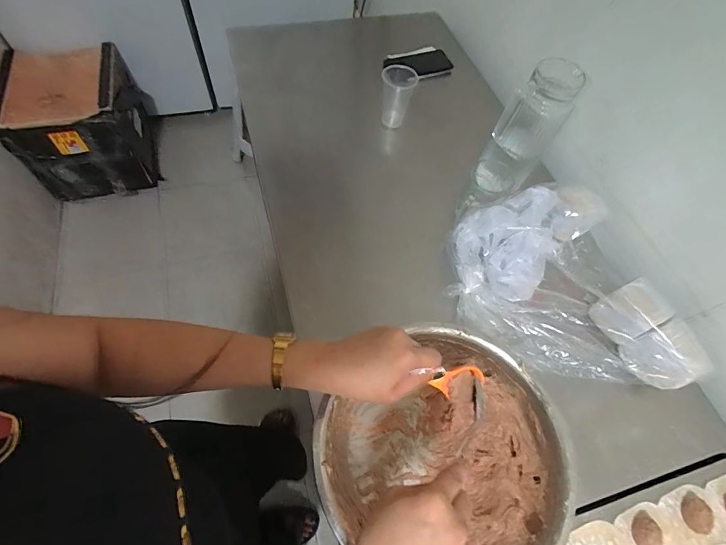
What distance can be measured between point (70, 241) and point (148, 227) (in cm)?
28.5

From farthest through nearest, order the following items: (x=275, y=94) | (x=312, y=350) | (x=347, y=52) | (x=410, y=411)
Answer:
(x=275, y=94) > (x=347, y=52) > (x=410, y=411) > (x=312, y=350)

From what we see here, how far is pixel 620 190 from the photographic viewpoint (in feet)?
2.448

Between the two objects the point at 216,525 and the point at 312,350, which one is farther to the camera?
the point at 216,525

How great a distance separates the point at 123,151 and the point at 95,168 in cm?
13.8

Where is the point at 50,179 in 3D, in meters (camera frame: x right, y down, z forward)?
(-1.260, -0.375, 1.455)

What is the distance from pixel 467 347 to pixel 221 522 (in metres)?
1.026

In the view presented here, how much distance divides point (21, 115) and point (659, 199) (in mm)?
1917

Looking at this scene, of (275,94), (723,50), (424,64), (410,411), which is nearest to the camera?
(410,411)

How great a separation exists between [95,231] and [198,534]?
1.212 meters

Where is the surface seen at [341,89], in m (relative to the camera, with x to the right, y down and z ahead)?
(-0.083, -0.698, 1.428)

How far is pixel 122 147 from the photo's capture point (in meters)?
1.461

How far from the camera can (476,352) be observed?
50.0 cm

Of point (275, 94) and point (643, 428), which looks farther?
point (275, 94)

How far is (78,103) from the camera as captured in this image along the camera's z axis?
1.430 metres

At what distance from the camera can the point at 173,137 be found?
5.589 feet

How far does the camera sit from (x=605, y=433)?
22.27 inches

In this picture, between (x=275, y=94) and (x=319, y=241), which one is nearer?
(x=319, y=241)

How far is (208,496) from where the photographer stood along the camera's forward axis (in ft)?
3.576

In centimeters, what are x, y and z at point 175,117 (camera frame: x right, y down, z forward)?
(-97.5, -80.3, 190.5)

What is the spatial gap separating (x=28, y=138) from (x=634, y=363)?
191.6cm

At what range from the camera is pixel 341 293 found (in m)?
1.207

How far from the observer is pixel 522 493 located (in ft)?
1.443
